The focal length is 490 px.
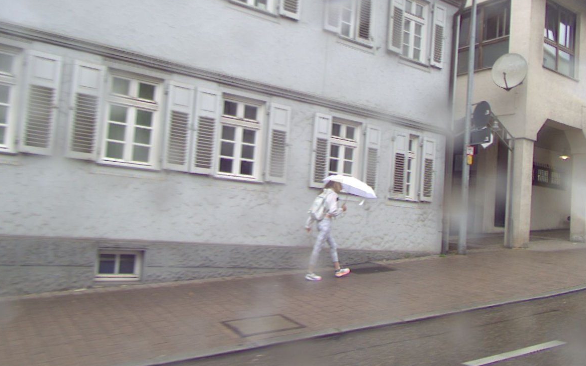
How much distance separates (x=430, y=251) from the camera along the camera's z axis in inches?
437

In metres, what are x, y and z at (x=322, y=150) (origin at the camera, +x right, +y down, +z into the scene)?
(0.56, -0.60, 9.50)

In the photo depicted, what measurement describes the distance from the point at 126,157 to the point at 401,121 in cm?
603

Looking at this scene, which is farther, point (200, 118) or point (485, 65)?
point (485, 65)

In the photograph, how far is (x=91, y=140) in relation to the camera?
23.2 ft

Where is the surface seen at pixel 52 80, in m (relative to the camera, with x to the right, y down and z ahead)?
(-3.36, -1.38, 6.71)

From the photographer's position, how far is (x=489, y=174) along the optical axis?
1795 cm

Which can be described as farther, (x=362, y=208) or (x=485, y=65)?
(x=485, y=65)

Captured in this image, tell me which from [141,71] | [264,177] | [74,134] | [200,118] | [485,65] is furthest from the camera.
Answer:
[485,65]

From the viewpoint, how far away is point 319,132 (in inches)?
373

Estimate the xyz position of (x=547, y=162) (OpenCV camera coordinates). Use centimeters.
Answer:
(1004, -78, 2025)

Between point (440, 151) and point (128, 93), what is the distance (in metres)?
7.24

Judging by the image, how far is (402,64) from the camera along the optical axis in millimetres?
10761

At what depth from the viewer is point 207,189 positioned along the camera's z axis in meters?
8.20

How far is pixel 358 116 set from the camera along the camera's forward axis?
10.2 m

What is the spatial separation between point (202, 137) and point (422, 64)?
566cm

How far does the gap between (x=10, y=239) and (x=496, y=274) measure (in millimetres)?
7862

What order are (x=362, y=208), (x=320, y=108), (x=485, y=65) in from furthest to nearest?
(x=485, y=65) > (x=362, y=208) > (x=320, y=108)

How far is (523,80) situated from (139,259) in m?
11.2

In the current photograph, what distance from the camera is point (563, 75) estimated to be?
1486cm

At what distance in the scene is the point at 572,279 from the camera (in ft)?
28.8

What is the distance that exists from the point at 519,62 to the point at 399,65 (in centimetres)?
456

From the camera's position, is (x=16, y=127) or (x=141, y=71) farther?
(x=141, y=71)
